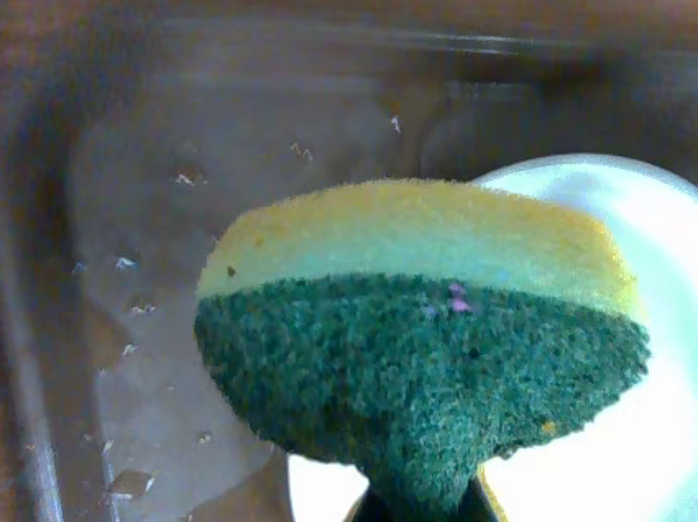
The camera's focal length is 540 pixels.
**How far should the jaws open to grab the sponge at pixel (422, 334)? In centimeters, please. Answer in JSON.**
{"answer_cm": 5.3}

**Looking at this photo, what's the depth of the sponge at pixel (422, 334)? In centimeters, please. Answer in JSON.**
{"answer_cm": 6.7}

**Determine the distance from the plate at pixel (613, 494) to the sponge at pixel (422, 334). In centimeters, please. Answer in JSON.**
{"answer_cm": 19.6}

